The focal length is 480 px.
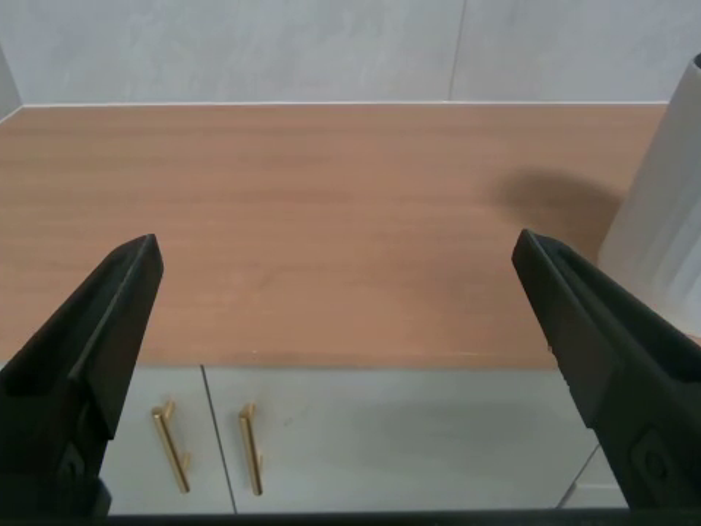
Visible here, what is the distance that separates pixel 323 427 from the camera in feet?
1.535

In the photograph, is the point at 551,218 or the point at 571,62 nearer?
the point at 551,218

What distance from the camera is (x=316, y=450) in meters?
0.504

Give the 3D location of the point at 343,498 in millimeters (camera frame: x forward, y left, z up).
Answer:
(604, 9, -300)

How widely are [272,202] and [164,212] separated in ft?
0.431

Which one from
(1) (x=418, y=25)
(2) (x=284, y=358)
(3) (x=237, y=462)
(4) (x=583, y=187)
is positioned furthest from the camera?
(1) (x=418, y=25)

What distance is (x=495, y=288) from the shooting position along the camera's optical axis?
18.70 inches

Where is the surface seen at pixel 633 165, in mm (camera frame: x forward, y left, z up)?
(697, -389, 134)

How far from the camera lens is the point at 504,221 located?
566mm

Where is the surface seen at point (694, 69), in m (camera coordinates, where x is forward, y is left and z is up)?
(0.379, -0.254, 0.144)

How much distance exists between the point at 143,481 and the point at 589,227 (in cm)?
59.2

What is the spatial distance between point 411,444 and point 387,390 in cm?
11.5

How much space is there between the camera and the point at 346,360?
398mm

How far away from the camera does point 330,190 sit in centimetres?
60.7

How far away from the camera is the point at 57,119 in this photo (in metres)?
0.768

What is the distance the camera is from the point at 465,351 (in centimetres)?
41.0

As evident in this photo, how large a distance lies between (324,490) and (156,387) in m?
0.279

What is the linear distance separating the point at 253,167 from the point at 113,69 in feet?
1.201

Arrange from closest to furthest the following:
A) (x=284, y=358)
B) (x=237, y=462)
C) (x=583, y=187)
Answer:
(x=284, y=358) < (x=237, y=462) < (x=583, y=187)

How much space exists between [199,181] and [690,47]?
842 mm

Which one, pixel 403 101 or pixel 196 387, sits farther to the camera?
pixel 403 101

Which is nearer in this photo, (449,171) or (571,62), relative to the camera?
(449,171)

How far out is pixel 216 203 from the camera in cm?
57.8
